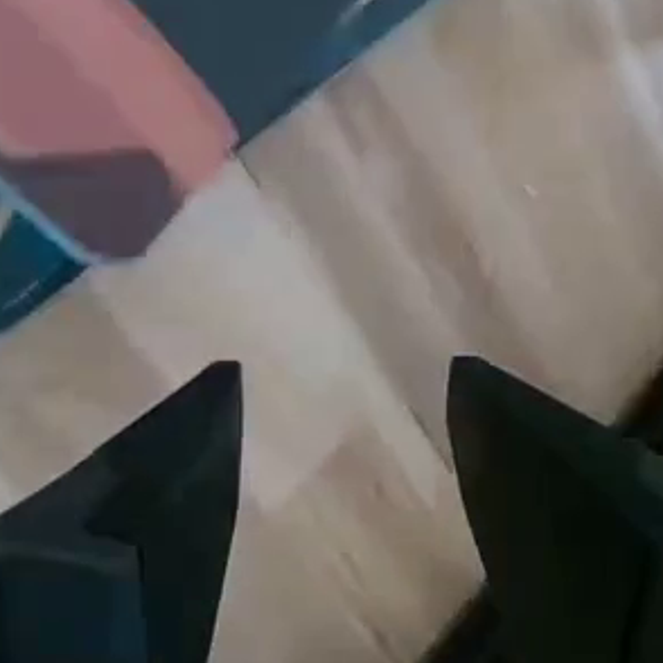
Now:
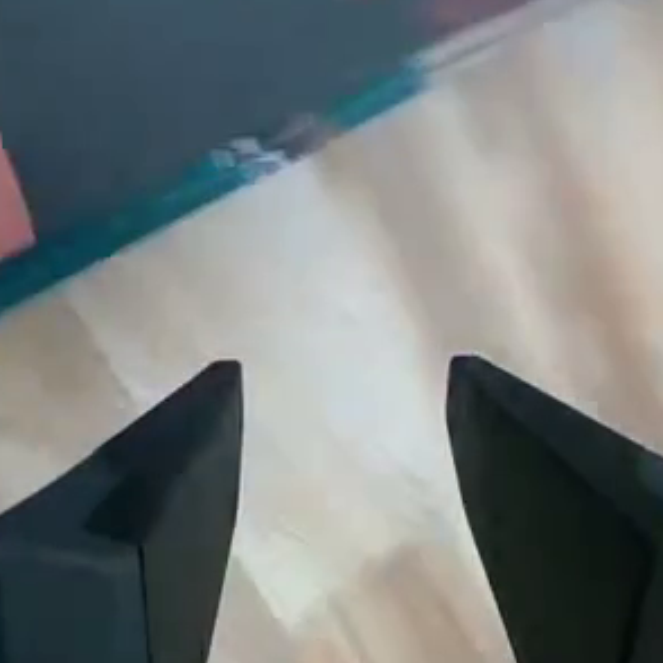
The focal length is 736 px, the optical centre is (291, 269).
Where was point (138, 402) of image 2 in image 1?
[146, 357]
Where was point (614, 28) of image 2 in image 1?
[430, 58]
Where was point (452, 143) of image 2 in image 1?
[334, 149]
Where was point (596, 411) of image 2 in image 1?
[463, 327]
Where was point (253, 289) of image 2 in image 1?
[215, 267]
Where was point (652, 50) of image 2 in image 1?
[458, 70]
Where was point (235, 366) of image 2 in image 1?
on the gripper
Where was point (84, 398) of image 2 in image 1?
[108, 358]
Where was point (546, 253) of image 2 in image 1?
[410, 218]
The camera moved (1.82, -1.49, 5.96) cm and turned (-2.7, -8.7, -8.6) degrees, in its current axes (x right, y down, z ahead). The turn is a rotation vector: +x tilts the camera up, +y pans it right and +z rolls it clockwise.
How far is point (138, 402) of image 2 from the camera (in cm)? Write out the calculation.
Same point in image 1: (146, 357)
Lens distortion: small
With the camera's turn undone = (146, 357) rotated by (2.7, 8.7, 8.6) degrees = (251, 307)
Disparity in x = 251 - 138 = 113 px
Pixels from centre = 251 - 291 = -40 px
Depth = (focal length · move right - pixels from centre · move ahead) / disparity = (736 · 1.82 - (-40) · 5.96) / 113 = (1339.52 - (-238.4)) / 113 = 1577.92 / 113 = 14.0 cm
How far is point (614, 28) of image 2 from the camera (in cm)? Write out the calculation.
Same point in image 1: (430, 58)
Lens distortion: small
With the camera's turn undone = (430, 58) rotated by (2.7, 8.7, 8.6) degrees = (588, 43)
Disparity in x = 588 - 614 = -26 px
Pixels from centre = 588 - 291 = 297 px
Depth = (focal length · move right - pixels from centre · move ahead) / disparity = (736 · 1.82 - 297 · 5.96) / (-26) = (1339.52 - 1770.12) / (-26) = -430.6 / (-26) = 16.6 cm
